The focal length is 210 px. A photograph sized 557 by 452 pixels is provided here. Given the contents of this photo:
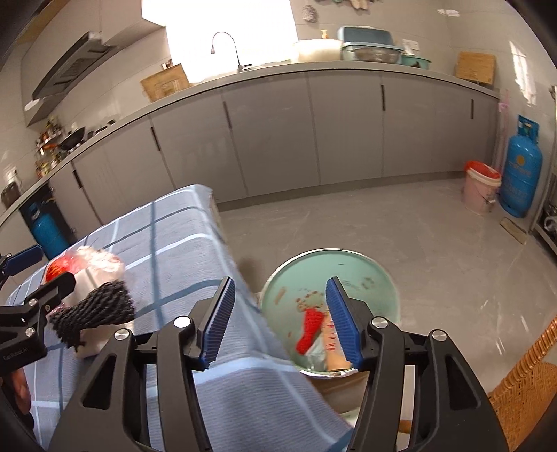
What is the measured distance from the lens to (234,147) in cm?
106.7

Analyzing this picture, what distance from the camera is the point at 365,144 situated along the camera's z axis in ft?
3.521

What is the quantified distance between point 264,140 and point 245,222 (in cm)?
45.7

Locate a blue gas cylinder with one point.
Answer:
[523, 170]

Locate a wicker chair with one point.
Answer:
(522,392)

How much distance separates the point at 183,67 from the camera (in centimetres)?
106.8

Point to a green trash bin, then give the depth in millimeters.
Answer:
(347, 274), 389 millimeters

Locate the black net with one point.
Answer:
(93,309)

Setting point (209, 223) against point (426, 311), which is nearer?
point (209, 223)

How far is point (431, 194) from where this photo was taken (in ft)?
3.632

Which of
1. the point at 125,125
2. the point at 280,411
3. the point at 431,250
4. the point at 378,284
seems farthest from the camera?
the point at 125,125

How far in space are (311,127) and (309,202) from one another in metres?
0.435

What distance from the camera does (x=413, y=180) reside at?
1213 mm

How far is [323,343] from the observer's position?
37.9 centimetres

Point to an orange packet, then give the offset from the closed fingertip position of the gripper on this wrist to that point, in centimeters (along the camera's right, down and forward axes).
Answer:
(332, 350), offset (10.3, 20.0, 22.8)

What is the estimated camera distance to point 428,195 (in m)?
1.103

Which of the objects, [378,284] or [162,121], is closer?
[378,284]

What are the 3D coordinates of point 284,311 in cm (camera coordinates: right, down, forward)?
(1.0, 15.7, 38.7)

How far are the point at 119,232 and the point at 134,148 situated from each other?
942mm

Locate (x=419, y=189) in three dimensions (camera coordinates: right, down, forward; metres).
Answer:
(0.908, -0.252, 1.166)

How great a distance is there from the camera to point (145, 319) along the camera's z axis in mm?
194

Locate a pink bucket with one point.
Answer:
(481, 190)

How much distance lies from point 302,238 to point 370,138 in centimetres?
68.3
